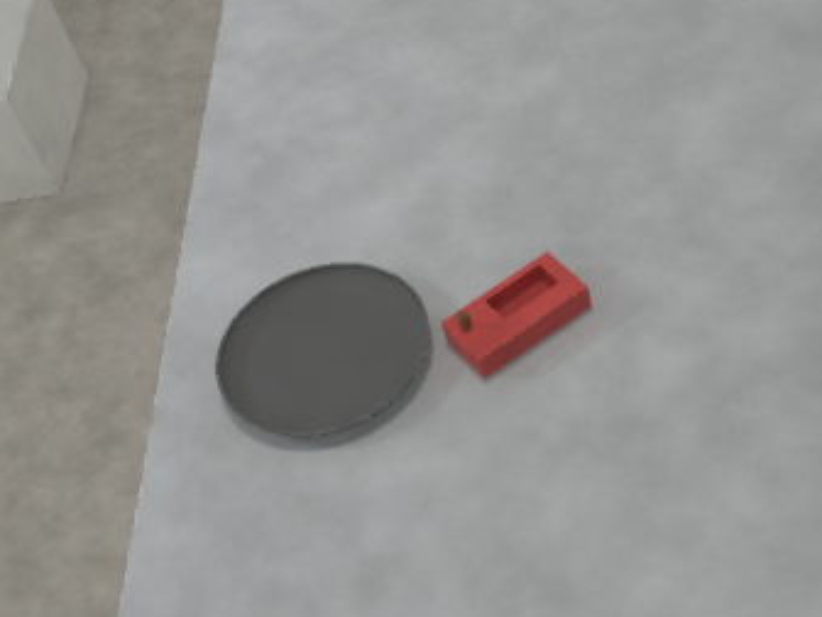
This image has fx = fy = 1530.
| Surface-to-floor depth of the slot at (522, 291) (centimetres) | 1.1 |
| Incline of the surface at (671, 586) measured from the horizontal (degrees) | 0 |
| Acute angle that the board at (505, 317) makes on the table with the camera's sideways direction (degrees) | 34 |
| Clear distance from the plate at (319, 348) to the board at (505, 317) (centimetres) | 0.8 |
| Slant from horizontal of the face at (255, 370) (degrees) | 2 |
